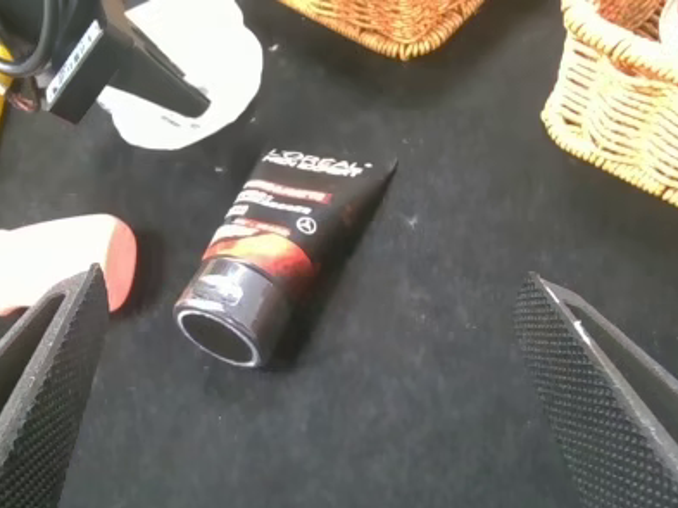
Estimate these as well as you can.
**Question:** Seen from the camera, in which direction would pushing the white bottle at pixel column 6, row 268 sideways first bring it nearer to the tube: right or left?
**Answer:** right

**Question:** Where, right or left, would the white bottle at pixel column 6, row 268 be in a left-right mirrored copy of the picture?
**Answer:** right

